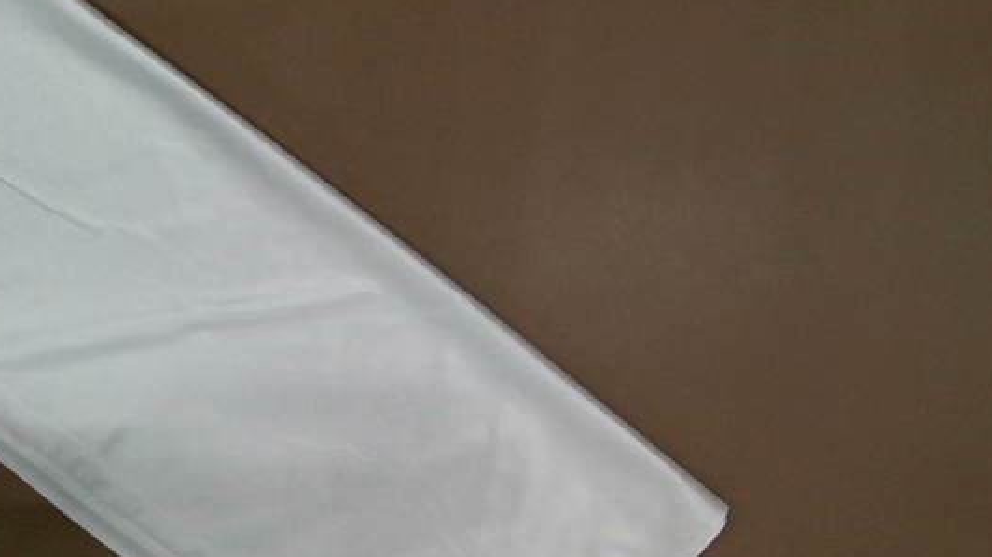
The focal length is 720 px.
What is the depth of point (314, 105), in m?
0.490
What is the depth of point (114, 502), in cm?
49.8
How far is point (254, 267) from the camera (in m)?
0.490
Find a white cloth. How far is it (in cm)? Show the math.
Location: (288, 421)
Endpoints: (73, 521), (331, 190)
Size in the image = √((331 - 73)² + (521 - 190)²) = 420 px
Physical size ≈ 29.3 cm
Depth = focal length × physical size / size in the image = 720 × 29.3 / 420 = 50.2 cm
